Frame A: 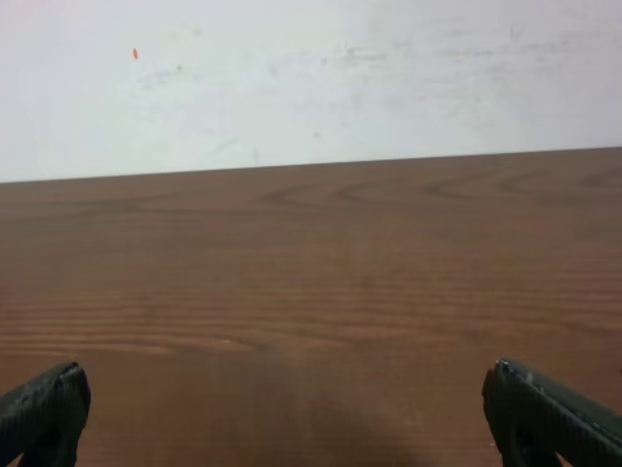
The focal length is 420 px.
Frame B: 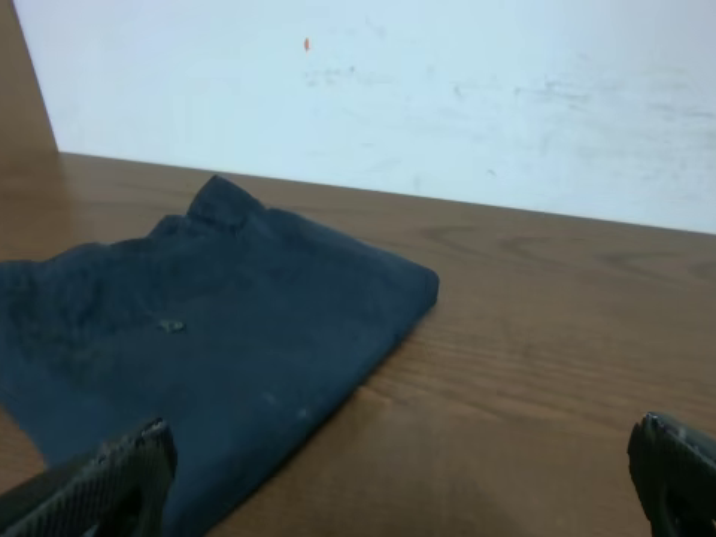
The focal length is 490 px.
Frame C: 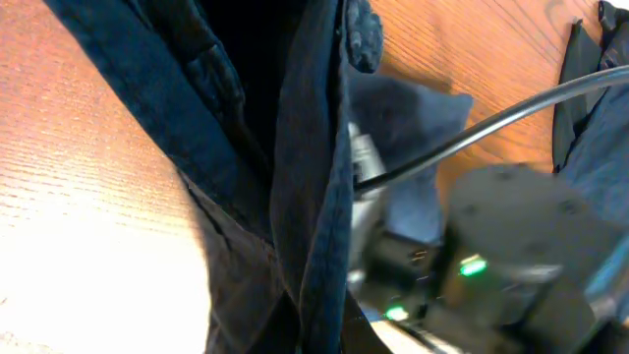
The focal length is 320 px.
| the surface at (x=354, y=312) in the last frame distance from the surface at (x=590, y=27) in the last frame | 72.5 cm. |
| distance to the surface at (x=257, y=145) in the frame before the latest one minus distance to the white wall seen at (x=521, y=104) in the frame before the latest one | 9.8 cm. |
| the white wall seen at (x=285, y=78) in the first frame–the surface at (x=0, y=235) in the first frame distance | 40.8 cm. |
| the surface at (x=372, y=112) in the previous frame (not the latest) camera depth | 58.5 cm. |
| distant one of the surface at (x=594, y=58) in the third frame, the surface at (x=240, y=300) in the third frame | The surface at (x=594, y=58) in the third frame. |
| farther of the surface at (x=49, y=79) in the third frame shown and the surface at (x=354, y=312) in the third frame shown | The surface at (x=49, y=79) in the third frame shown. |
